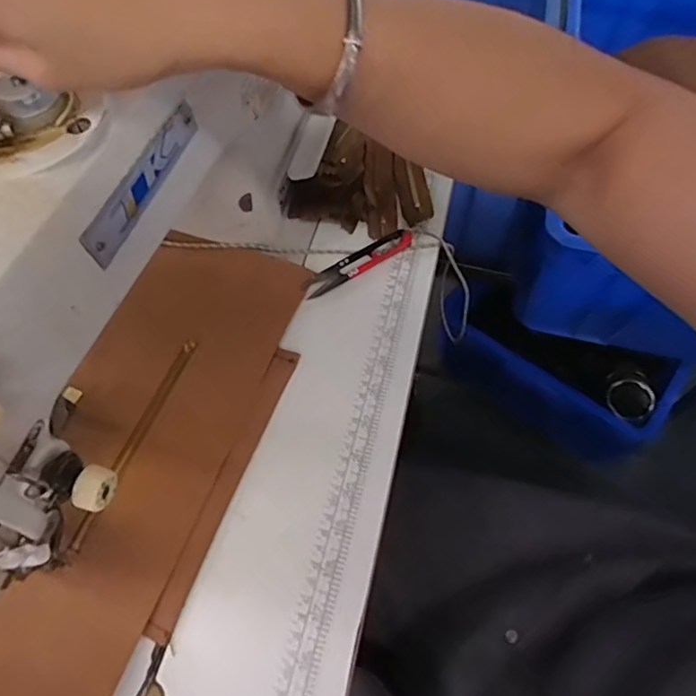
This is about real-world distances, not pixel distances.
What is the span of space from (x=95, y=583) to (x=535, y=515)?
1.224 ft

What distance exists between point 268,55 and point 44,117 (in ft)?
0.374

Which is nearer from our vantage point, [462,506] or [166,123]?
[166,123]

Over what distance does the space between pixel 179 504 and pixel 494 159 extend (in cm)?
29.5

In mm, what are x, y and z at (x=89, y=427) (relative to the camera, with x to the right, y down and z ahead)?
(-191, 58, 405)

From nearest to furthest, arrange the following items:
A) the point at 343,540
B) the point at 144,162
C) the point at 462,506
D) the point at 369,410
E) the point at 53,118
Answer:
the point at 53,118 → the point at 144,162 → the point at 343,540 → the point at 369,410 → the point at 462,506

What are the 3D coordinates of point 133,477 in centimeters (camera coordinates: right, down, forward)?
(-15.0, 8.9, 38.8)

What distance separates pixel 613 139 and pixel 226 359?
0.297 metres

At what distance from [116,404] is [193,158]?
0.663ft

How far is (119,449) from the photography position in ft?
1.308

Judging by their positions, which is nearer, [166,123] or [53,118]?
[53,118]

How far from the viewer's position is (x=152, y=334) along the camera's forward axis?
438 mm

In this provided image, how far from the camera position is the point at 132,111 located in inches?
10.39

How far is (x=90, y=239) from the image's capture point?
0.828 feet

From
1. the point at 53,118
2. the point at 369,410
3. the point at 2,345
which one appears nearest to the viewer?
the point at 2,345

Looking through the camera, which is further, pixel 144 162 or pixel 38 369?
pixel 144 162

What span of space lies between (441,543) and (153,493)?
0.275 meters

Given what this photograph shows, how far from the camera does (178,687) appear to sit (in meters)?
0.338

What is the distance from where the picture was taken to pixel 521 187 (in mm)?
299

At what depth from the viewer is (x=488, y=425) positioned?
104.2 cm

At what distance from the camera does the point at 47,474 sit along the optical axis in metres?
0.265

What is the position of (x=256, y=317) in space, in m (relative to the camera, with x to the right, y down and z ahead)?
(-0.075, -0.026, 0.445)

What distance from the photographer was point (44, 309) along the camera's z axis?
240mm
